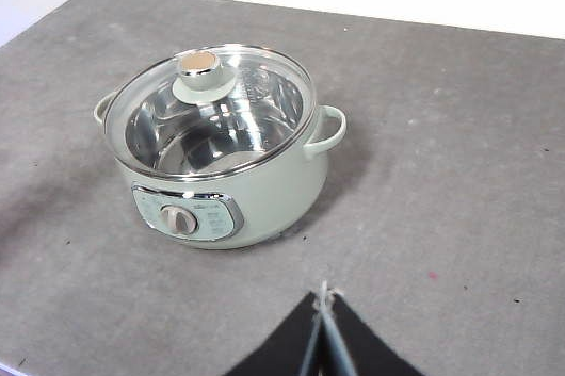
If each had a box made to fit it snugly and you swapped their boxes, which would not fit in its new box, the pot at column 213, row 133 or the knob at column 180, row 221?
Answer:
the pot
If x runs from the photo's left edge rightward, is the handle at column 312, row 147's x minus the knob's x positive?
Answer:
yes
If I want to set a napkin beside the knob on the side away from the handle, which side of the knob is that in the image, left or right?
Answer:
left
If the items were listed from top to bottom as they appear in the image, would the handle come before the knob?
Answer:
yes
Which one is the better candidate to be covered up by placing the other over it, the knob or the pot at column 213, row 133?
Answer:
the knob
